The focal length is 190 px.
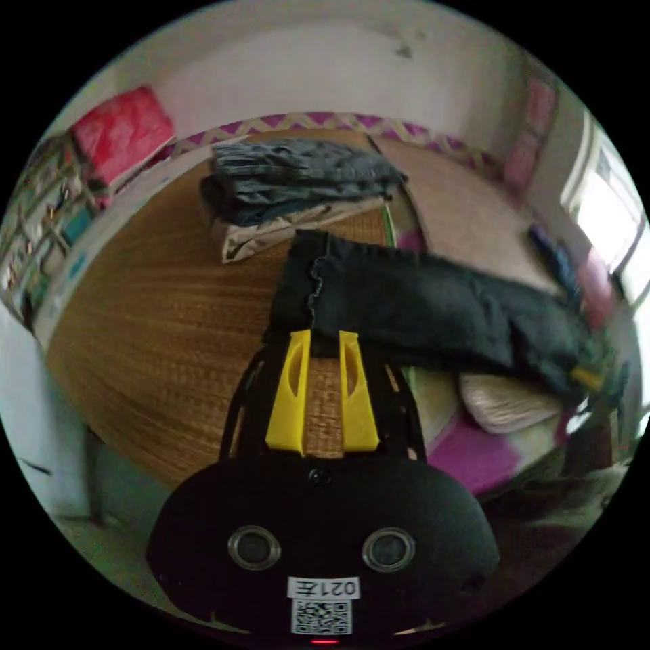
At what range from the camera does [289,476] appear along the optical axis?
0.05 m

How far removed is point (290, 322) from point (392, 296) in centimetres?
17.5

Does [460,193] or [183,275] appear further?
[460,193]

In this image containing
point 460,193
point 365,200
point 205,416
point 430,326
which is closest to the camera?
point 205,416

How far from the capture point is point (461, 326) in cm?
31.1

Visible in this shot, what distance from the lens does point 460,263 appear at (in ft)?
1.32

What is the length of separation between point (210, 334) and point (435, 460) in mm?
405

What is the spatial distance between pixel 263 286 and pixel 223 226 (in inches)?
6.26

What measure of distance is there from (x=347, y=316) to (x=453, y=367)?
20.2cm

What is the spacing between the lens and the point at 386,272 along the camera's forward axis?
13.41 inches

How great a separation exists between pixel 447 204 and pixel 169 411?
992mm

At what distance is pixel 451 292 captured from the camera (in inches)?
13.50

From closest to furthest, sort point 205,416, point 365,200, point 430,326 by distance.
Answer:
point 205,416 < point 430,326 < point 365,200

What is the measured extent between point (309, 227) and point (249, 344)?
28.0cm

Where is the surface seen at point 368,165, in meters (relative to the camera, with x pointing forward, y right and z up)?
(0.361, 0.095, 0.401)

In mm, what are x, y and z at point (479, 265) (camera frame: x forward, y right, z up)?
(412, 406, 175)

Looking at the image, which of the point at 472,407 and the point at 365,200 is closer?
the point at 472,407

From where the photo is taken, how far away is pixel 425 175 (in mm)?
724

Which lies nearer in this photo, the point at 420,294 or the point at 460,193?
the point at 420,294

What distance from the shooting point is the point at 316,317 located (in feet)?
0.93

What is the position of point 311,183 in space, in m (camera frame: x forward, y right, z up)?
(0.332, -0.039, 0.305)

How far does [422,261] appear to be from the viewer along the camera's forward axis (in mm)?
367

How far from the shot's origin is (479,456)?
8.86 inches
